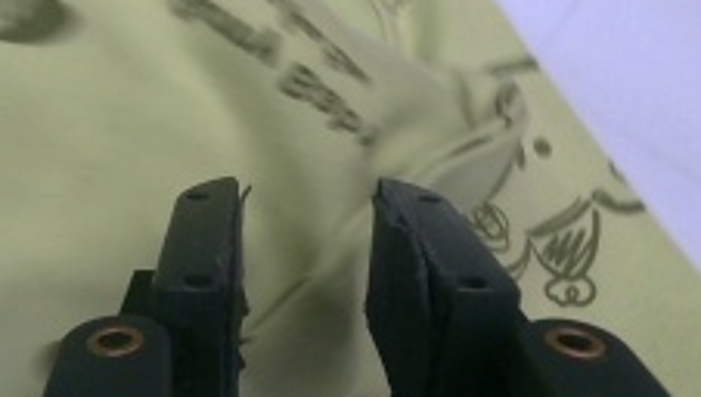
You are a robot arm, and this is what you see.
Q: More than 10 centimetres between the camera and the surface at (317, 13)? Return a boolean.
A: true
Q: Report the depth value at the surface at (184, 258). Tell me briefly.
A: 8.2 centimetres or so.
Q: what depth is the surface at (23, 317) at
Tell me briefly.
A: 15.9 centimetres from the camera.
Q: Which one is deeper in the image, the surface at (348, 147) or the surface at (451, 252)? Answer in a sentence.
A: The surface at (348, 147) lies farther out.
Q: Could you estimate how far the surface at (243, 69) is from the camera? Answer in a sentence.
A: I'd say 17.4 centimetres.
Q: What is the Euclidean distance between the surface at (352, 94) and the surface at (451, 252)? Answer in a sentence.
A: They're about 9.6 centimetres apart.
Q: The surface at (352, 94) closer than 9 centimetres to the lens? Return a boolean.
A: false
